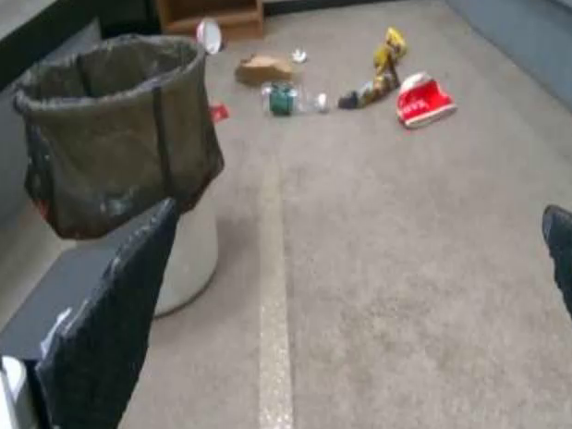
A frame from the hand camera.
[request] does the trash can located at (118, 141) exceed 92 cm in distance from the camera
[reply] no
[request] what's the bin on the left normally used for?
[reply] It's used for collecting trash until it gets thrown out.
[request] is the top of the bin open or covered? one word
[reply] Open
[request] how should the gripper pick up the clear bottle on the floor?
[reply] Grip gently around the middle.
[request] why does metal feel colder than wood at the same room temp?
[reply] Metal conducts heat away from your skin faster than wood does.
